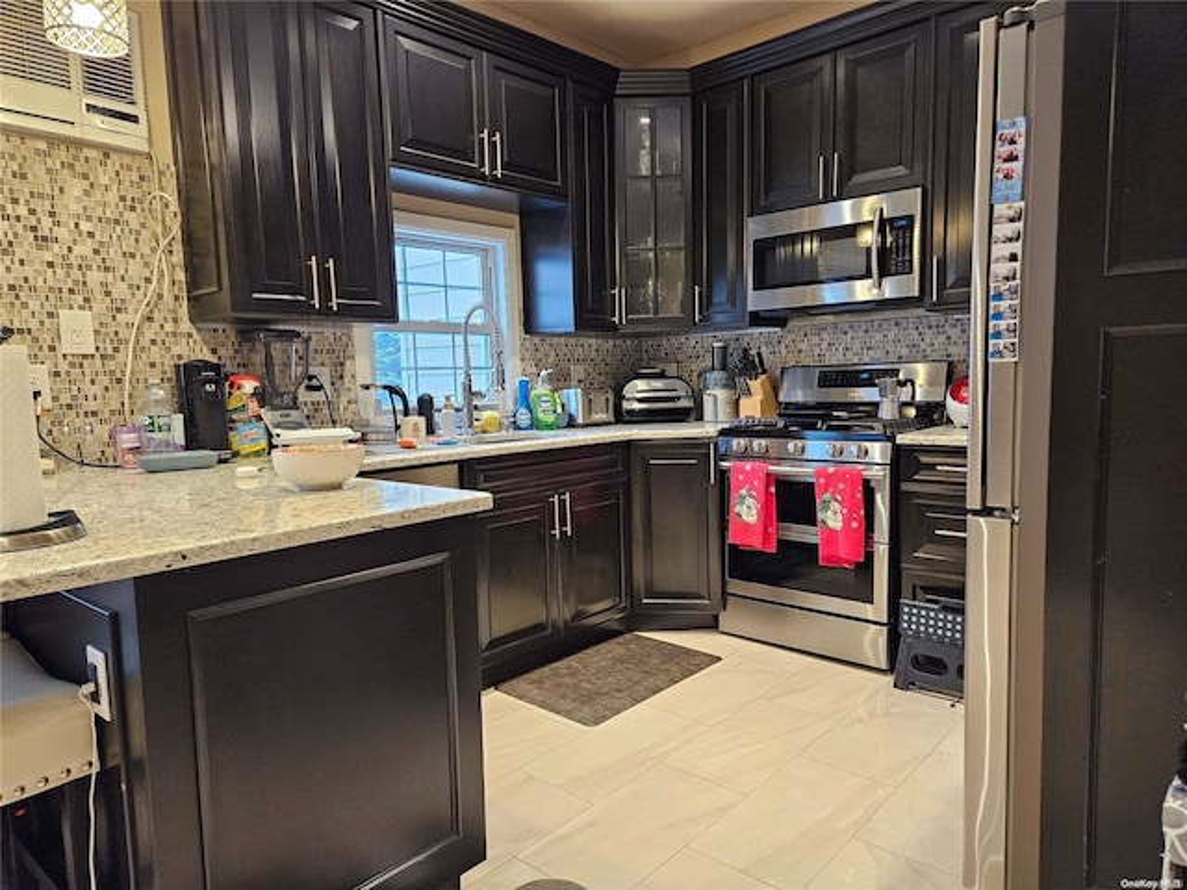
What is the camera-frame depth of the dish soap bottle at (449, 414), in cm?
309.2
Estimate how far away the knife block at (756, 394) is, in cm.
369.9
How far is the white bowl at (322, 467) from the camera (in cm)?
162.8
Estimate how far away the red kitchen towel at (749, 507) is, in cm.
307.4
